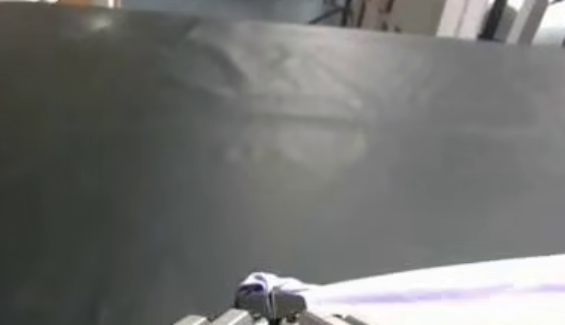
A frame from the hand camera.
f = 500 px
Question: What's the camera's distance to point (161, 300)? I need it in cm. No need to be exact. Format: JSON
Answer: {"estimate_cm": 24}

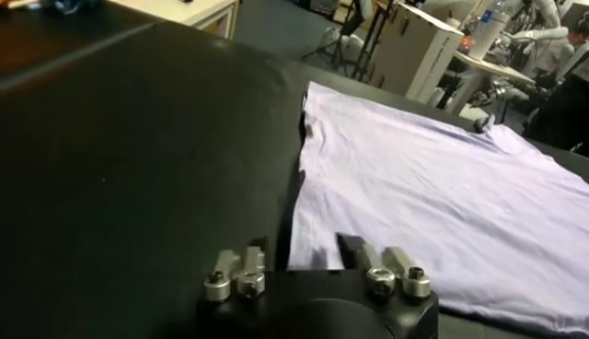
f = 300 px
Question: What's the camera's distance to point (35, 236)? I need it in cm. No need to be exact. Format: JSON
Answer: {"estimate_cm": 20}

